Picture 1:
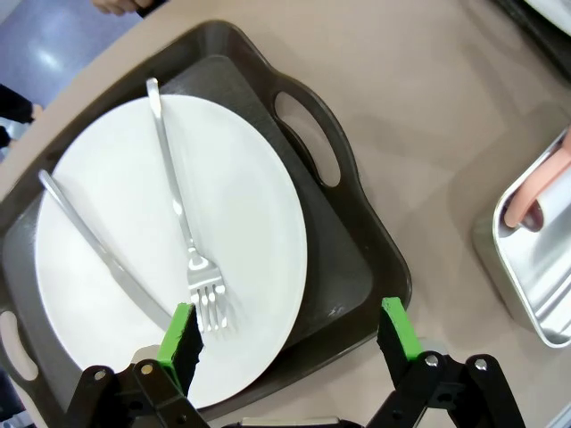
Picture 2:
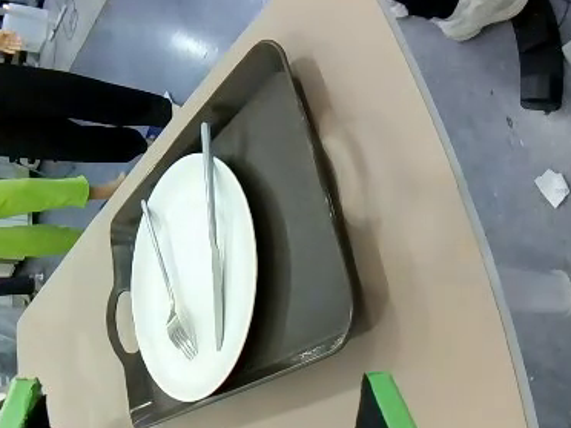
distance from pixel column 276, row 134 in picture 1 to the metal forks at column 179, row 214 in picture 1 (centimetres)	9.7
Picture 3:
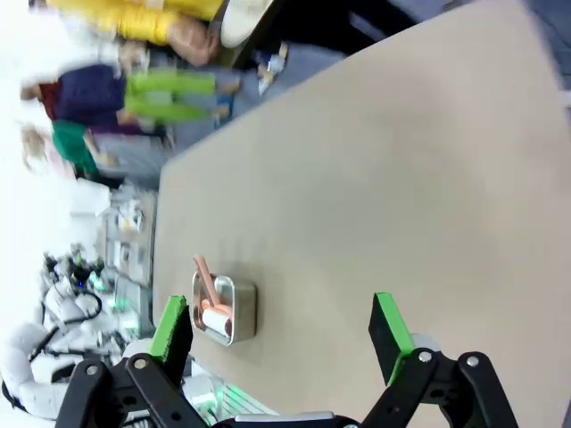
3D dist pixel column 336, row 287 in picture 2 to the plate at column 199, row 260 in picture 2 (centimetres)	19.5
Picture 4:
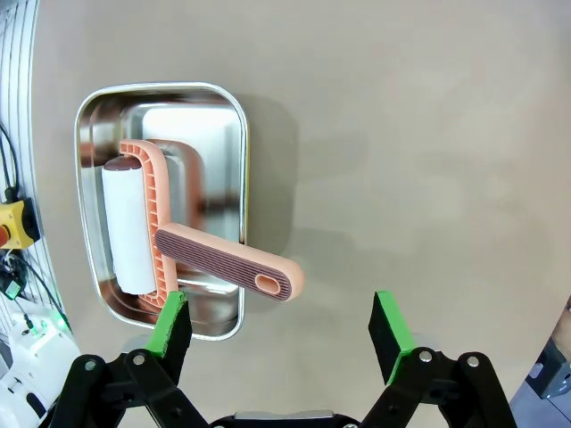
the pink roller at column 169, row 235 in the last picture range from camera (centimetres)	21.2
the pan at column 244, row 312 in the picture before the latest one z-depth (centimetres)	55.4
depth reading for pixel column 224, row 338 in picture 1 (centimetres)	22.2
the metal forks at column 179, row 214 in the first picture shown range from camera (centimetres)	23.3
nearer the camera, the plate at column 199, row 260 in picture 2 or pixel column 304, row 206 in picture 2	pixel column 304, row 206 in picture 2
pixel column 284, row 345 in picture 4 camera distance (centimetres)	29.8
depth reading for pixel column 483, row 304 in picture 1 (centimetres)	21.8
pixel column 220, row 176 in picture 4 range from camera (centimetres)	24.6
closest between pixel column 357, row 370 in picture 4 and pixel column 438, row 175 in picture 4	pixel column 438, row 175 in picture 4
